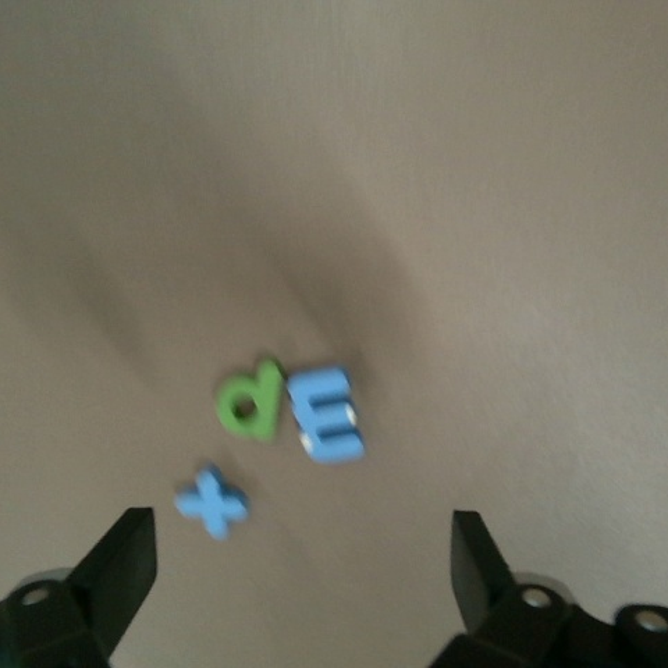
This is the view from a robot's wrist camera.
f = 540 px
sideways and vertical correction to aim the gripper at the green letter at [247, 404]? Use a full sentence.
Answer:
The lateral and vertical move bringing the gripper in line with the green letter at [247, 404] is 1.1 inches left and 1.2 inches up.
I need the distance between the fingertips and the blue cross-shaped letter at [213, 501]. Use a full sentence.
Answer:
The blue cross-shaped letter at [213, 501] sits 3.2 inches from the gripper's fingertips.
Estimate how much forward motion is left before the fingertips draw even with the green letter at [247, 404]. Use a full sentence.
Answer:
The approach-axis offset between the TCP and the green letter at [247, 404] is 2.6 inches.
